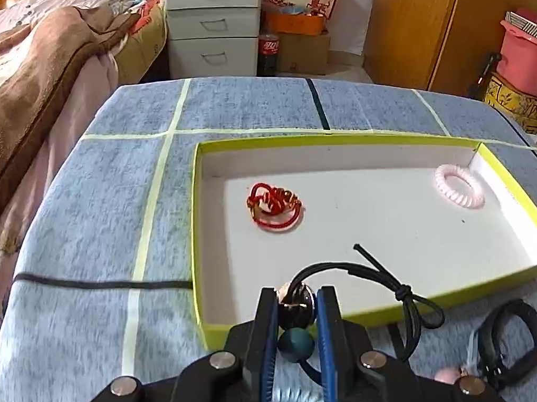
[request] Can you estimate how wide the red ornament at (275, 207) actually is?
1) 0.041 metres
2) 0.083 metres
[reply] 1) 0.041 metres
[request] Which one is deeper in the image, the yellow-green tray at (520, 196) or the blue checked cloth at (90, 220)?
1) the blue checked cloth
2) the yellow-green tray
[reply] 2) the yellow-green tray
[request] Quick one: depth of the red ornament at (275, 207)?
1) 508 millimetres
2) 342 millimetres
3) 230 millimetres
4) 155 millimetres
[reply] 3) 230 millimetres
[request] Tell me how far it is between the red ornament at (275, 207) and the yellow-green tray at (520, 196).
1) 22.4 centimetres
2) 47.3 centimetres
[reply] 1) 22.4 centimetres
